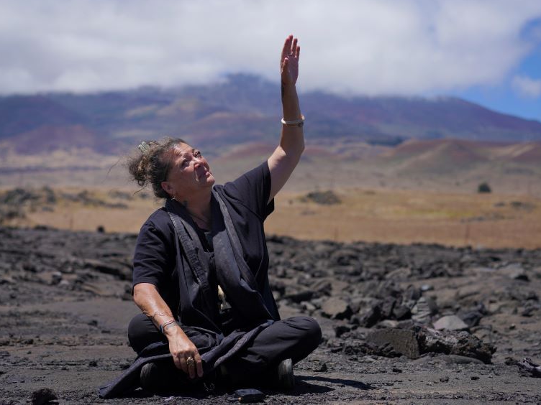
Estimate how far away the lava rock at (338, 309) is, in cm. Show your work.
Endpoints: (320, 309), (352, 309)
Actual size ≈ 37.2 cm
Apparent size = 352 − 320 = 32 px
Focal length ≈ 720 px
Depth = focal length × actual size ÷ apparent size = 720 × 37.2 ÷ 32 = 837.0 cm
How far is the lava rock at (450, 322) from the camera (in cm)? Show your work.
Endpoints: (433, 325), (468, 325)
Actual size ≈ 37.1 cm
Apparent size = 468 − 433 = 35 px
Depth = focal length × actual size ÷ apparent size = 720 × 37.1 ÷ 35 = 763.2 cm
